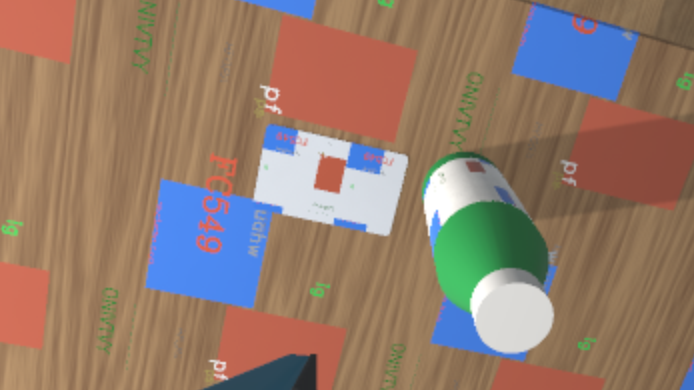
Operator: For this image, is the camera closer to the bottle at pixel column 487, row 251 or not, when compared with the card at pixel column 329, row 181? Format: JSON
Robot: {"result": true}
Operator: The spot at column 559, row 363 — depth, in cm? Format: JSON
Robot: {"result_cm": 40.8}
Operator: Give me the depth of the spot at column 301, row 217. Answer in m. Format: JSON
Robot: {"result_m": 0.384}
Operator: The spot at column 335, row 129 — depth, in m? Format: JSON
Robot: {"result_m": 0.367}
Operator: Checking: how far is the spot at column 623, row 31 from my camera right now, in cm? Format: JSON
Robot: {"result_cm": 33.7}
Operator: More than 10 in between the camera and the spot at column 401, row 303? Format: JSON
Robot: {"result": true}
